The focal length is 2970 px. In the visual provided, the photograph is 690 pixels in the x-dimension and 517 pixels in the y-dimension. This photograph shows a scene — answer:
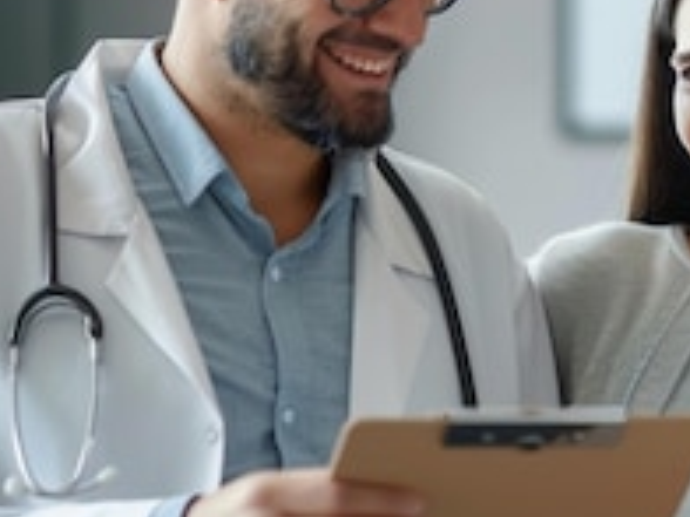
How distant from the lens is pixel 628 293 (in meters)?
2.43

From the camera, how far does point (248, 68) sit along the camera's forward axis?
2.27 metres

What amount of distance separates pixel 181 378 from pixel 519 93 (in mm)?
2937

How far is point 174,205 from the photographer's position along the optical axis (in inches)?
89.8

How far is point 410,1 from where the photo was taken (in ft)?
7.44

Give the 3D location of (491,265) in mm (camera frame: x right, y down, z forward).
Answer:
(116, 6, 2367)

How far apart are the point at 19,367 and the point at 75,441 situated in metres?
0.07

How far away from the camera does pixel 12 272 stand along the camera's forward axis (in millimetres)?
2176

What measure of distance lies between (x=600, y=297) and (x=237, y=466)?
1.28 feet

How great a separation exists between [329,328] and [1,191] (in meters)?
0.27

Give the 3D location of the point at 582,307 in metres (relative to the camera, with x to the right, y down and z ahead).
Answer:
(0.20, 0.04, 2.44)

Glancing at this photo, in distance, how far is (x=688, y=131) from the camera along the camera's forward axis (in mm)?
2373

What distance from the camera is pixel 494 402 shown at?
2301mm

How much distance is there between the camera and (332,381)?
88.4 inches

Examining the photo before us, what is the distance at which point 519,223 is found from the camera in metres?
5.04

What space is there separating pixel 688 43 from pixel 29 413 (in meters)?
0.60

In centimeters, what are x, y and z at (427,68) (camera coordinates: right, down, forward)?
(14, -32, 506)
